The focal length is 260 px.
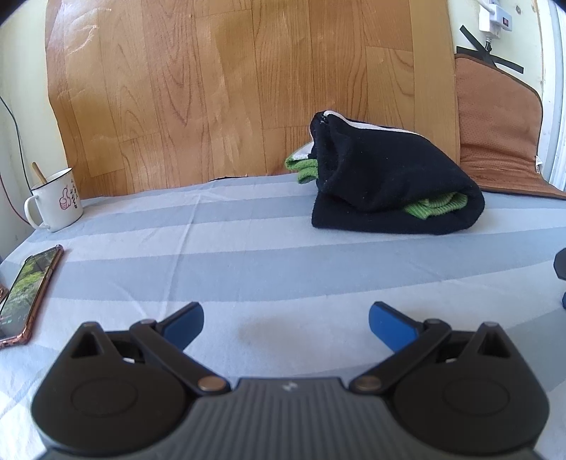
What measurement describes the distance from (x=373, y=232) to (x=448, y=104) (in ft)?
1.075

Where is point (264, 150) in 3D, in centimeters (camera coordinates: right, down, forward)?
(-3.9, -15.1, 41.2)

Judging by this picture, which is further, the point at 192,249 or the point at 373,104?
the point at 373,104

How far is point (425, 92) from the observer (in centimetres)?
35.5

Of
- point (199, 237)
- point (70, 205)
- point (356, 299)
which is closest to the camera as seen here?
point (356, 299)

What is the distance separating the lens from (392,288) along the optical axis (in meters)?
0.188

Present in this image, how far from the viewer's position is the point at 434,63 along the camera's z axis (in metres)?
0.326

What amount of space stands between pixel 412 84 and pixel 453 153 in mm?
146

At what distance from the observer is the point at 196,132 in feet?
1.272

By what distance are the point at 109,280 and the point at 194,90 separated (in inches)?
12.27

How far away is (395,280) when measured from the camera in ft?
0.638

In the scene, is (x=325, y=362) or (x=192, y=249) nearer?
(x=325, y=362)

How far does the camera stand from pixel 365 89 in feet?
1.189

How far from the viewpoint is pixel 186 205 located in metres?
0.332

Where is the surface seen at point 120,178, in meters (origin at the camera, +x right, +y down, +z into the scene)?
(-0.312, -0.122, 0.411)

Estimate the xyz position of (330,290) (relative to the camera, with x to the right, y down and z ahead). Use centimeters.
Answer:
(3.1, 3.4, 19.2)

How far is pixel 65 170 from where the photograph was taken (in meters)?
0.328

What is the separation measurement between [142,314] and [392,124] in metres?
0.441

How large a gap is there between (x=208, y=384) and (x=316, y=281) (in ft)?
0.478

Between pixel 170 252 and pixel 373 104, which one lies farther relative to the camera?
pixel 373 104

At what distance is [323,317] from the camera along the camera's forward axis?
17.1 cm

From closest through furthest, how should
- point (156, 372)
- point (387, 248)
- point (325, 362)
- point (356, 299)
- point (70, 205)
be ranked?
point (156, 372) → point (325, 362) → point (356, 299) → point (387, 248) → point (70, 205)

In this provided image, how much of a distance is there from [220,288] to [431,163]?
235 millimetres
